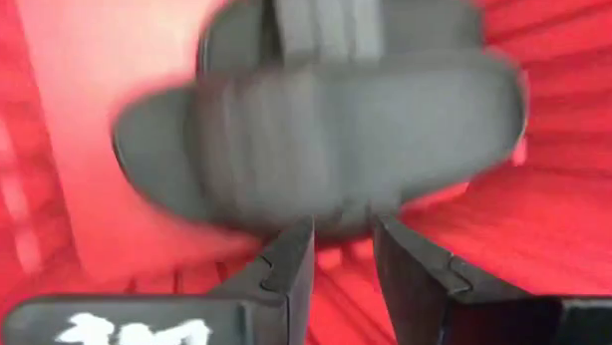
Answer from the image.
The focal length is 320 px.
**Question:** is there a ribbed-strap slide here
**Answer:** yes

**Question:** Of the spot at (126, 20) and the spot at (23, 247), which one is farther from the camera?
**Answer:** It would be the spot at (126, 20).

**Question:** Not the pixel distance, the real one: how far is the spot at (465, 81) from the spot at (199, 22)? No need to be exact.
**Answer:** Around 20 centimetres.

